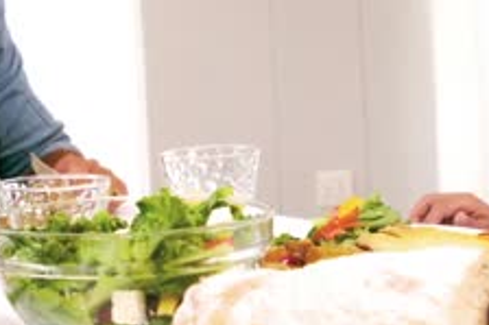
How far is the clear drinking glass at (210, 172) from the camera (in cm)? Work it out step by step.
Opposite edges: (161, 163), (259, 169)
True span ≈ 11.7 cm
Span in the image = √((259 - 161)² + (169 - 163)²) = 98 px
Focal length ≈ 1320 px
Distance = focal length × true span / span in the image = 1320 × 11.7 / 98 = 157.6 cm
